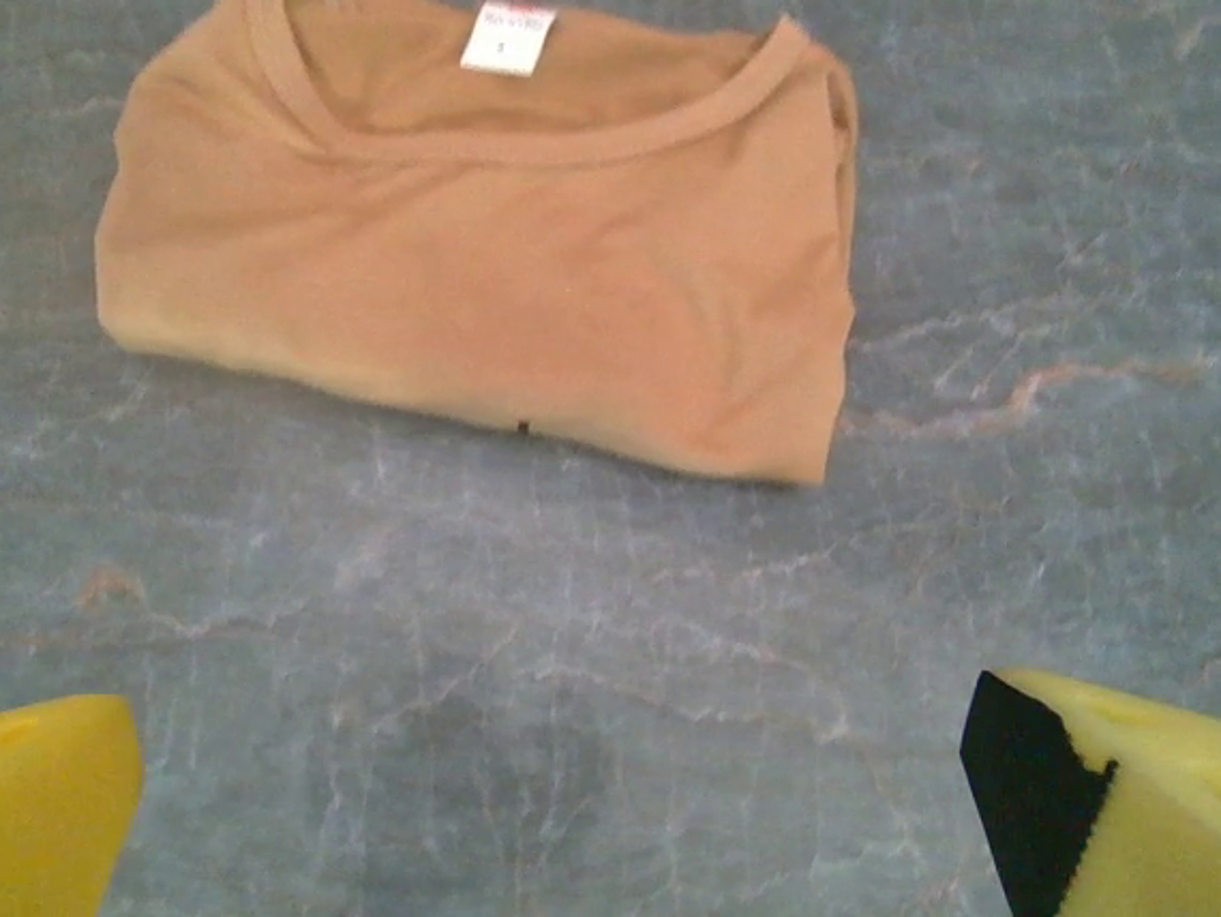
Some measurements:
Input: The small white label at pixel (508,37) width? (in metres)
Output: 0.024 m.
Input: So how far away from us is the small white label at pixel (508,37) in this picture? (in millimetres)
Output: 272 mm.
